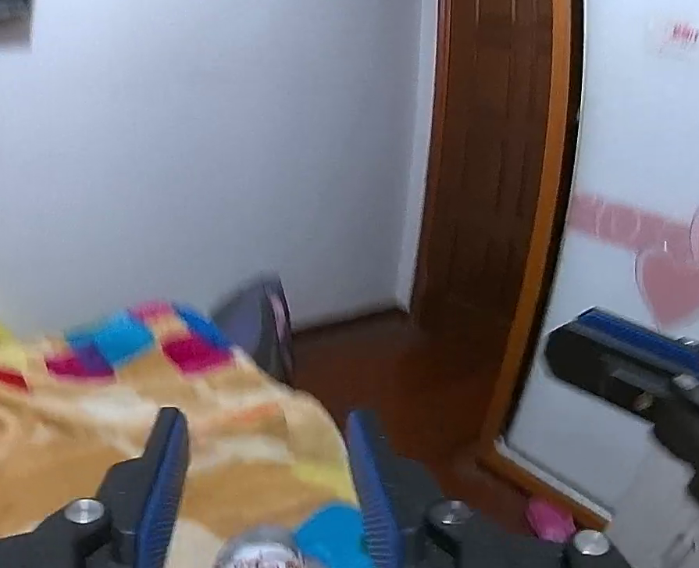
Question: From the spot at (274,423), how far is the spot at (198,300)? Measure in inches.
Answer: roughly 45.0 inches

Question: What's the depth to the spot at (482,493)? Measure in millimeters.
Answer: It's about 1305 millimeters away.

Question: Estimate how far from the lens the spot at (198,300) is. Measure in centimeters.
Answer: About 170.9 centimeters from the camera.

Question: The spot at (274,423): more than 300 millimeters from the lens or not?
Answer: yep

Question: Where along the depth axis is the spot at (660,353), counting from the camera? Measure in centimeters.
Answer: Somewhere near 14.2 centimeters.

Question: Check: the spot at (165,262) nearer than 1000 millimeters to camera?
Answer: nope

